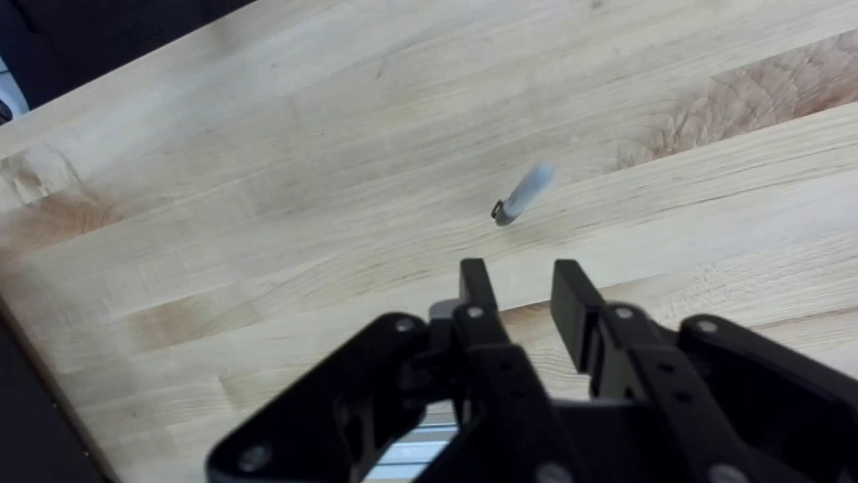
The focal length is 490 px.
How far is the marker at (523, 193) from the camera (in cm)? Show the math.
Physical span ≈ 5.8 cm
Edge pixels: (494, 221), (552, 166)
Span in pixels = √((552 − 494)² + (221 − 166)²) = 80 px
Depth = focal length × physical span / span in pixels = 490 × 5.8 / 80 = 35.5 cm
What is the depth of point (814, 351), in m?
0.36
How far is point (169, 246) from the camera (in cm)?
44.2
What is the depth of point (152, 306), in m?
0.47
